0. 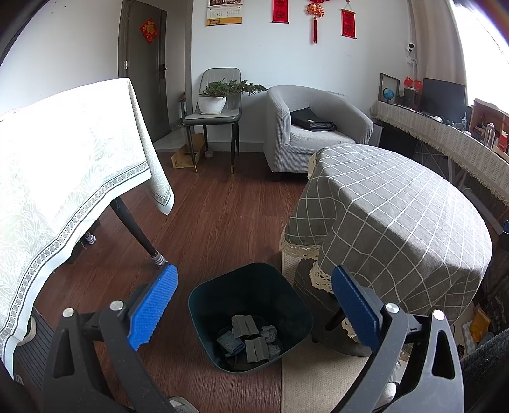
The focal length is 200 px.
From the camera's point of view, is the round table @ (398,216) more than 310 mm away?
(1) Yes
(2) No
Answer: 2
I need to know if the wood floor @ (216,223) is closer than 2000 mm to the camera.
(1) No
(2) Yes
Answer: 2
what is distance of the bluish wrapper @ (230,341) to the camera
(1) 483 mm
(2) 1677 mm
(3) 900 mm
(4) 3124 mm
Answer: 1
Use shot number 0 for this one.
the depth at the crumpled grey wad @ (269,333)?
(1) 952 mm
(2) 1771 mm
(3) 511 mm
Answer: 3
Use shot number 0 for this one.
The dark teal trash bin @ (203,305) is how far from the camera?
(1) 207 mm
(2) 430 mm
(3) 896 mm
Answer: 2
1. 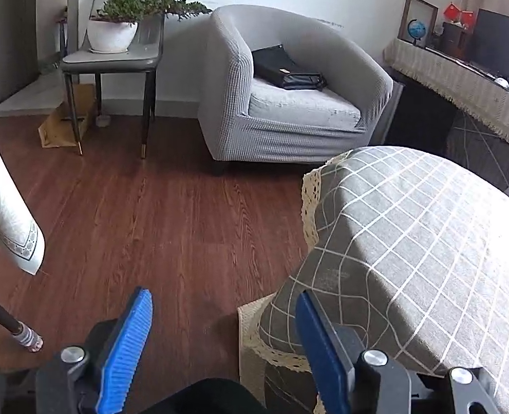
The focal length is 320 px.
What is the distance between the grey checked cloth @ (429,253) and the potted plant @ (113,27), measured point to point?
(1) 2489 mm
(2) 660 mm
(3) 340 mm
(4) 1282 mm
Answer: 4
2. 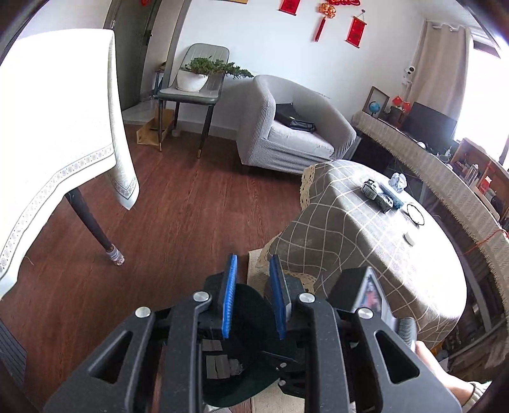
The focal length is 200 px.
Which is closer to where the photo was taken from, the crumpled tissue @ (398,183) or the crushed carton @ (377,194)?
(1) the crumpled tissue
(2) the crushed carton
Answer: 2
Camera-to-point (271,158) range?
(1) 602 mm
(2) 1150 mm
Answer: 2
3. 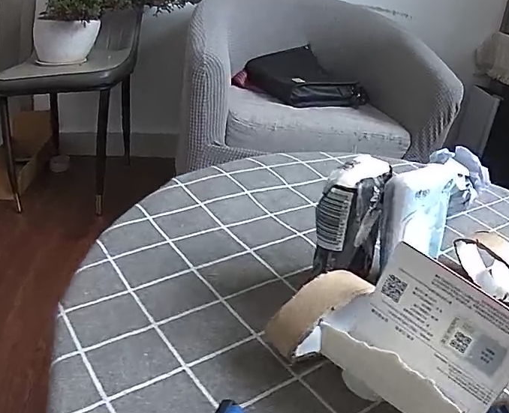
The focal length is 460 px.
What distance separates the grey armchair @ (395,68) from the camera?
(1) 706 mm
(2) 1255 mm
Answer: 2
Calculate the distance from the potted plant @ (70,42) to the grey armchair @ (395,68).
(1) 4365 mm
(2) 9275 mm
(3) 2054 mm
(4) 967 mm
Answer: 4
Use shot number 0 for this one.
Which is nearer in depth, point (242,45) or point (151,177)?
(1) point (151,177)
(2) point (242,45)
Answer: 1
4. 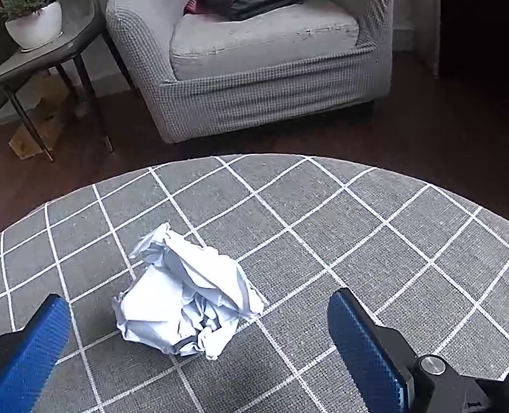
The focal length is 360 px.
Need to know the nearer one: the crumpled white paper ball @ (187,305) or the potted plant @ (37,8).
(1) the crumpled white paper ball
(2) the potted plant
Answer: 1
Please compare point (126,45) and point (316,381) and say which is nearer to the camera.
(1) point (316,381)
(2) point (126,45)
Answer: 1
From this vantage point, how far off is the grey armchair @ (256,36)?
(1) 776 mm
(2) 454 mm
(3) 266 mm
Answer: 1
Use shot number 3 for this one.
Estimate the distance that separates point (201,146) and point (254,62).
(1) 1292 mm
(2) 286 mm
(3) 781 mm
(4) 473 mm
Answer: 4
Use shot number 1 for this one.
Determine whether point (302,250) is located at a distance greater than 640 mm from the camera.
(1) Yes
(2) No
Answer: 1
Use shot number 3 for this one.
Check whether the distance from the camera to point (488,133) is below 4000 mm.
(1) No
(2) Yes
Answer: 2
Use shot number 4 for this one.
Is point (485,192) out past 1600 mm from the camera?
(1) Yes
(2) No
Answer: 2
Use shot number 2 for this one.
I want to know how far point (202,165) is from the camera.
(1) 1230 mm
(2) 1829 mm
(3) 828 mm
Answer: 1
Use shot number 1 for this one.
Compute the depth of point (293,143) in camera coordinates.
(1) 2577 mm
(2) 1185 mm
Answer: 2
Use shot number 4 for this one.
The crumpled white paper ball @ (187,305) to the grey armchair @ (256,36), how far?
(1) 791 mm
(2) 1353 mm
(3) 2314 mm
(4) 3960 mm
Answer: 1
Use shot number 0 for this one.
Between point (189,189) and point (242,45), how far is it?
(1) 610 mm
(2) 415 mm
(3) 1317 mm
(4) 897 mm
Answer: 3
